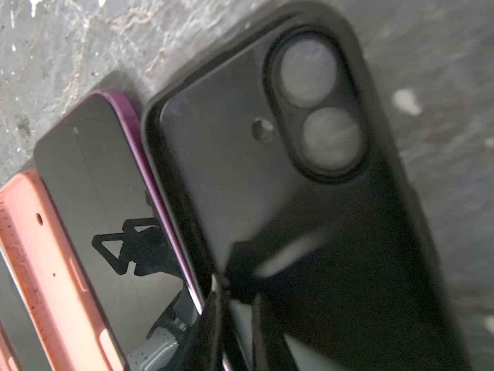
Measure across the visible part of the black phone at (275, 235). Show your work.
Physical span ≈ 7.8 cm
Edge pixels: (193, 267), (410, 185)
Span in the image = √((410 − 193)² + (267 − 185)²) = 232 px
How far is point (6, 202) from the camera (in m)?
0.161
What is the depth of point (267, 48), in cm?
7.6
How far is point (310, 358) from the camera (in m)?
0.091
